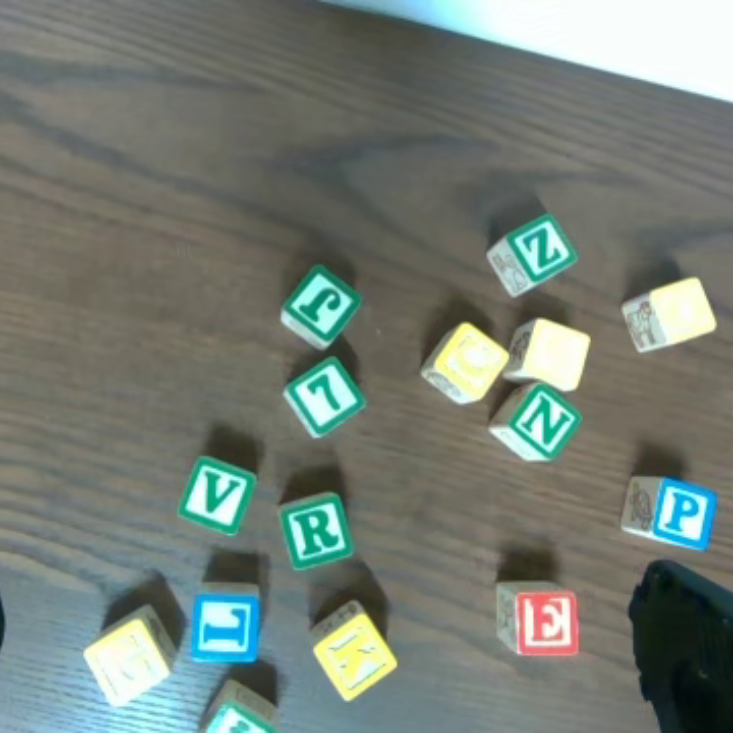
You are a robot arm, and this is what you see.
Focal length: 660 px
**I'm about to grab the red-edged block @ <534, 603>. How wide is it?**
1.5 in

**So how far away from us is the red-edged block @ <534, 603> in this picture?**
12.6 in

